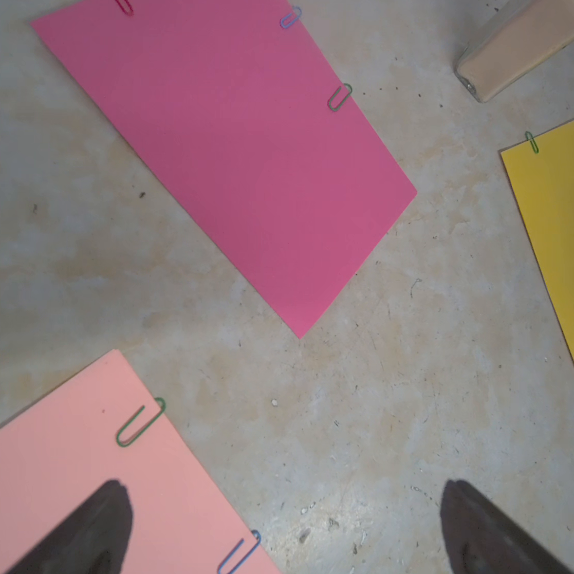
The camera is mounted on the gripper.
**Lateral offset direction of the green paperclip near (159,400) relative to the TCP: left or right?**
left

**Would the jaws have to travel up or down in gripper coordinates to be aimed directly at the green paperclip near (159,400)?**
down

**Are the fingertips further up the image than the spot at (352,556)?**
yes

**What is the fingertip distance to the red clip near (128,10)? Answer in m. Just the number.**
0.239

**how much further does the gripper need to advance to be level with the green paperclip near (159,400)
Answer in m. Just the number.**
0.076

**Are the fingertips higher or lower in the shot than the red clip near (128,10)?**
lower

